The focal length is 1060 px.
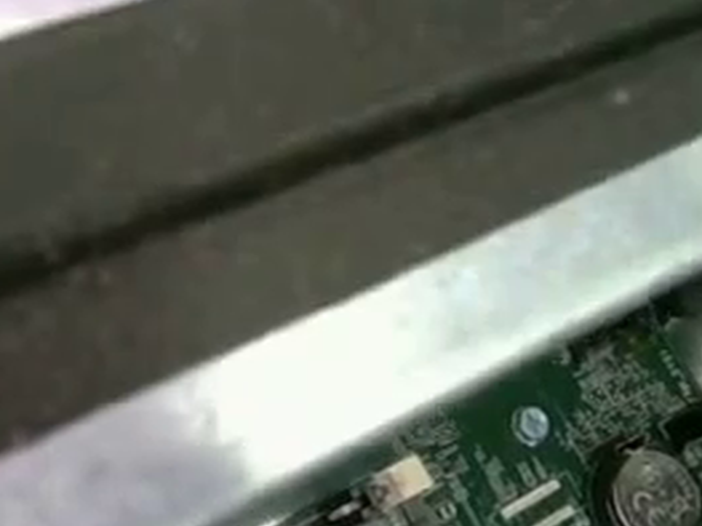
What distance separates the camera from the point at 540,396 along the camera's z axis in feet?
0.713

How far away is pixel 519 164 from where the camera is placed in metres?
0.044

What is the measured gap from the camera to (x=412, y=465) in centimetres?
18.0

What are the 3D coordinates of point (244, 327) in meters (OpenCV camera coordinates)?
(-0.004, 0.002, 0.037)

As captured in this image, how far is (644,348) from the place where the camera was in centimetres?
23.2

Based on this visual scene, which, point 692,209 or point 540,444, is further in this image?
point 540,444

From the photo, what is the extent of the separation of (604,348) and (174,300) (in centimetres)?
20.1

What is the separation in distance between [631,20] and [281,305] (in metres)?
0.021

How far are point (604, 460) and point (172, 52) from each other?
0.191 metres

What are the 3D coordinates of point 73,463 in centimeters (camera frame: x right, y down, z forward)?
(-0.9, 0.6, 3.3)

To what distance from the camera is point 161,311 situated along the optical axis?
36 millimetres

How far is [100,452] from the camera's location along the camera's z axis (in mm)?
33

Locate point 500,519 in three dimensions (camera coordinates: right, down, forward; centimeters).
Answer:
(2.8, 4.9, 20.3)

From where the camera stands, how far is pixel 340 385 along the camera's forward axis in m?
0.037

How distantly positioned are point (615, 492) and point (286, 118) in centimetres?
18.4

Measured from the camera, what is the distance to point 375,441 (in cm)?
3.8

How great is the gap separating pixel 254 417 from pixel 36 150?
0.038ft

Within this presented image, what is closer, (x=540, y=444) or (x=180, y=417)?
(x=180, y=417)

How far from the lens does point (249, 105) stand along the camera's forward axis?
0.126ft

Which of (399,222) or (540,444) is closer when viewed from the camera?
(399,222)
